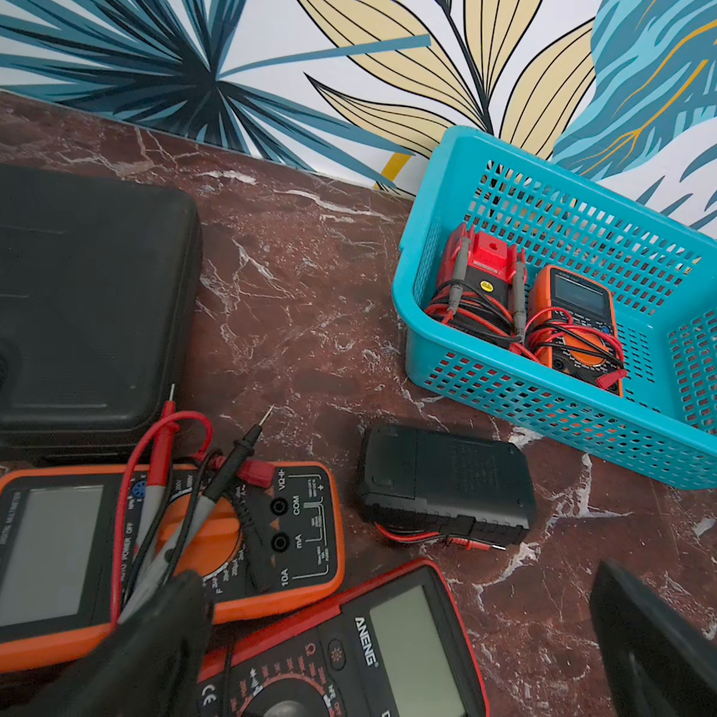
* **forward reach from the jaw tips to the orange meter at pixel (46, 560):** 6.4 cm.
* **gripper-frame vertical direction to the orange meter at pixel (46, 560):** Down.
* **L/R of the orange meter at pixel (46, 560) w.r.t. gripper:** Left.
